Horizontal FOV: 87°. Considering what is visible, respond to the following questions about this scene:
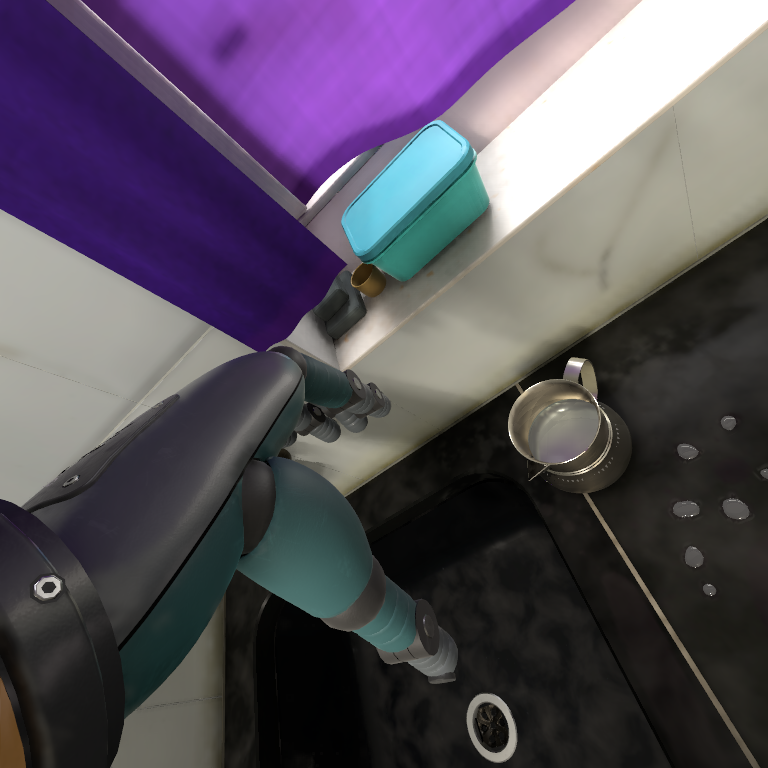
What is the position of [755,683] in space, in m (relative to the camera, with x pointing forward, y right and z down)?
(0.275, 0.253, 0.204)

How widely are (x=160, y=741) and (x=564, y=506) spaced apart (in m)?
0.57

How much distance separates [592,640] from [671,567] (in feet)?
0.82

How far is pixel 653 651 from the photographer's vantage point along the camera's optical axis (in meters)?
0.31

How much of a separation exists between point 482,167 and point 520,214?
0.09m

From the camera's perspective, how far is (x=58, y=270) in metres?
0.26

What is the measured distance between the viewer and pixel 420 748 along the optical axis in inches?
22.93

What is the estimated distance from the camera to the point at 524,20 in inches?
10.37

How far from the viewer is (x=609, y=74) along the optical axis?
32.3 cm

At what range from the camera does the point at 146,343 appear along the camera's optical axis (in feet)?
1.04

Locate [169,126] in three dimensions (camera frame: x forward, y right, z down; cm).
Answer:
(21.3, -11.4, -13.6)

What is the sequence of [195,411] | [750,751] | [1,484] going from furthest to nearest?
[1,484], [750,751], [195,411]

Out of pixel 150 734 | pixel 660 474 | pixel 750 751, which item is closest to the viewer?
pixel 750 751

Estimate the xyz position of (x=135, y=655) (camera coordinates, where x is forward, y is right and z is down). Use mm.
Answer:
(63, -39, 42)

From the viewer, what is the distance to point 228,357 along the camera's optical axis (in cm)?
34.8

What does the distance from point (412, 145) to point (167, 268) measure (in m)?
0.24

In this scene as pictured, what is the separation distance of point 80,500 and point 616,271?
439mm

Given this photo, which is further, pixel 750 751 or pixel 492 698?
pixel 492 698

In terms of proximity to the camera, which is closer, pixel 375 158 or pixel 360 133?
pixel 360 133

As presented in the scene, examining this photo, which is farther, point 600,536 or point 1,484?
point 1,484

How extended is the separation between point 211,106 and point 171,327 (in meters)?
0.15

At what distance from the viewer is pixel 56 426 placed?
1.171 feet

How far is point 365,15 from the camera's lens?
9.49 inches
